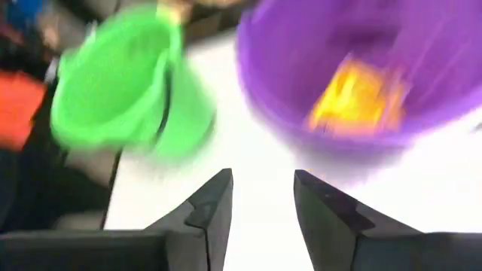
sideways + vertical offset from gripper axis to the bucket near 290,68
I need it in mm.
Right: 34 mm / up: 35 mm.

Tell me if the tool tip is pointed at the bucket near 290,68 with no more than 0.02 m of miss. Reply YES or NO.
NO.

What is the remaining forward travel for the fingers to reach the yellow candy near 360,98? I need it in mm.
About 128 mm.

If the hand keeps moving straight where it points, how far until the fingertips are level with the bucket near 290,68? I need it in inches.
About 6 in.

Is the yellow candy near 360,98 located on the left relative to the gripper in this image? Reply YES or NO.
NO.

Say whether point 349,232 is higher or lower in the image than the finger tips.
Lower.

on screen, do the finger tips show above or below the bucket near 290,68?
Below.

